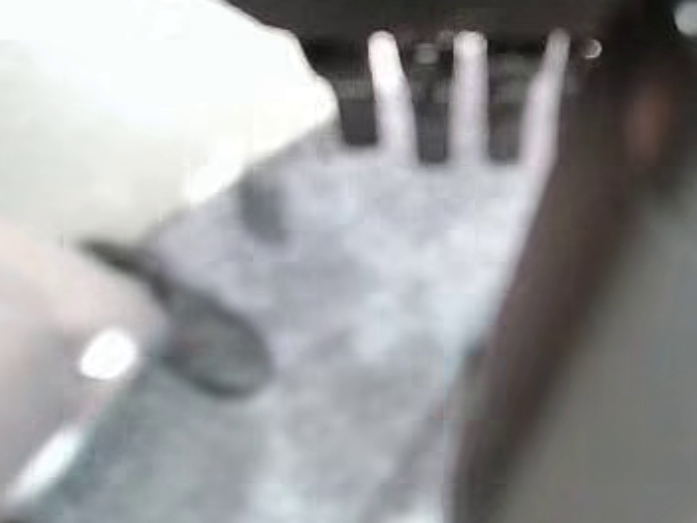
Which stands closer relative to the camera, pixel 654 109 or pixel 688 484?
pixel 654 109

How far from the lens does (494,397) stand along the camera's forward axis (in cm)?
9.9

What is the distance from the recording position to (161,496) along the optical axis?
0.570m

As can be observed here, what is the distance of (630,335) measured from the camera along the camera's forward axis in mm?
70

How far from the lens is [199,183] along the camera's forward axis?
560mm

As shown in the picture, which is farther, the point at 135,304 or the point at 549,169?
the point at 135,304

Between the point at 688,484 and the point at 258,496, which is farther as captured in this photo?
the point at 258,496

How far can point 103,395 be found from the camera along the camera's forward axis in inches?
11.73

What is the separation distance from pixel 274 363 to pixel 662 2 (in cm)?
53.5

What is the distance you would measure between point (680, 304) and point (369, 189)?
508mm

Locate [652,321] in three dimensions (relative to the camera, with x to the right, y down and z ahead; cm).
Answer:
(3.6, 0.7, 6.6)

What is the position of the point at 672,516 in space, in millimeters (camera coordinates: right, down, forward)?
(54, 43, 95)

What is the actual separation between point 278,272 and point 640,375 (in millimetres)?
501

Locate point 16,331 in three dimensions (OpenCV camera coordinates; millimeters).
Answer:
(-114, 24, 244)

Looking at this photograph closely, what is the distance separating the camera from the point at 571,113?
0.070 m

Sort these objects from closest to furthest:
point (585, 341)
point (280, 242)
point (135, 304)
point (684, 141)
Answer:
point (684, 141) < point (585, 341) < point (135, 304) < point (280, 242)

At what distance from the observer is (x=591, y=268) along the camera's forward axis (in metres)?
0.068

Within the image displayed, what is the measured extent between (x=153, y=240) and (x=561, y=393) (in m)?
0.514

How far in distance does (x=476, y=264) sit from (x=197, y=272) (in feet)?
0.827

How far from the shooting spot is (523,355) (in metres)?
0.088

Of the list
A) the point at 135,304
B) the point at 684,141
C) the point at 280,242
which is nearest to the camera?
the point at 684,141

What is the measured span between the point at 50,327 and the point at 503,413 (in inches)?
8.42

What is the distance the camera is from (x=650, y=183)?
5.7cm
